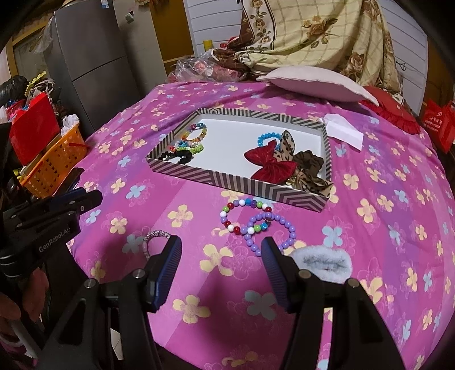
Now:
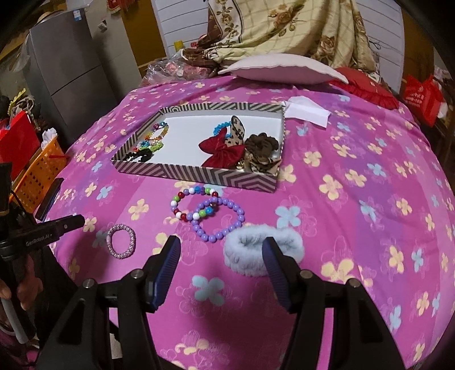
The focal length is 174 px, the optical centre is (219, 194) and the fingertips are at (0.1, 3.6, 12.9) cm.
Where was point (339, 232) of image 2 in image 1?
[373, 254]
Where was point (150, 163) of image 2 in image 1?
[196, 168]
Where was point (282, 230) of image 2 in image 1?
[337, 252]
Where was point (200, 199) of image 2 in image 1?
[251, 212]
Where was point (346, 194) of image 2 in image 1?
[379, 219]
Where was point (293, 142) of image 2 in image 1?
[334, 163]
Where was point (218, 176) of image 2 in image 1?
[272, 191]
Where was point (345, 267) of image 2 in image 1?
[375, 284]
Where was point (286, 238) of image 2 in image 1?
[339, 259]
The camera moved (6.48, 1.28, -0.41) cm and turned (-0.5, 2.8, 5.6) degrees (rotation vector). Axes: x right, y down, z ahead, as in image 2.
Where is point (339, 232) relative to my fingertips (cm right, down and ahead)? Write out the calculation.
In image 1: (373, 254)
Lens distortion: too large to triangulate
Depth ≈ 17.8 cm
Right of the camera ≈ 15.2 cm
Down from the camera ≈ 4.8 cm
Offset = (right, down, depth) − fingertips = (15.2, 4.8, 17.8) − (0.1, 3.6, 12.9) = (15.1, 1.2, 4.9) cm
If I closed now, would that point be between the fingertips? no
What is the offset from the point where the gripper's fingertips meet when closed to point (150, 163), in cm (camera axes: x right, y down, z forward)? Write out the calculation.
In image 1: (196, 168)
Lens distortion: too large to triangulate
Depth ≈ 27.5 cm
Right of the camera ≈ -11.8 cm
Down from the camera ≈ -5.3 cm
Offset = (right, down, depth) − fingertips = (-11.8, -5.3, 27.5) − (0.1, 3.6, 12.9) = (-11.9, -8.9, 14.6) cm
If I closed now, would that point be between the fingertips? no
